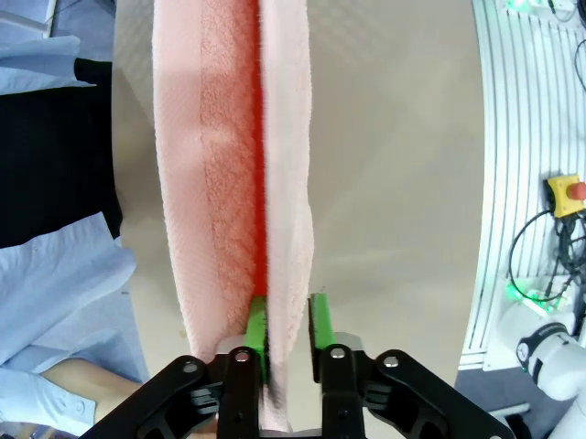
**Question:** From the camera, how far is the point at [463, 260]? Tell me briefly.
**Answer:** Depth: 18.6 in.

**Question:** From the camera, how far is the point at [536, 40]? Tell me briefly.
**Answer:** Around 19.4 in.

**Question:** Next, the distance between the point at [514, 44] and the point at [392, 233]. Tell me briefly.
**Answer:** roughly 19.7 in

